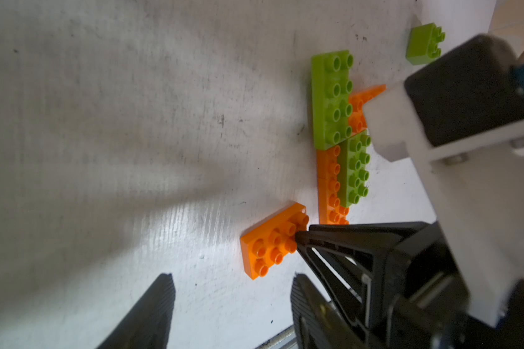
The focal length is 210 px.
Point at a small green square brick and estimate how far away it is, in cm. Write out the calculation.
Position in the image: (352, 177)
Opposite edges: (350, 205), (355, 135)
Span in pixels = √((355 - 350)² + (205 - 135)²) = 70 px
Physical span ≈ 6.2 cm
Depth = focal length × physical span / span in pixels = 210 × 6.2 / 70 = 18.6 cm
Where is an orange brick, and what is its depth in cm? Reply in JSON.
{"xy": [269, 242], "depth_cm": 15.8}
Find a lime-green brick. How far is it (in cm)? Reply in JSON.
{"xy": [331, 83], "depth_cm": 14.5}
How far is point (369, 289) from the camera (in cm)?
11.7
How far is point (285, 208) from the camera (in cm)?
17.5
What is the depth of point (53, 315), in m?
0.096
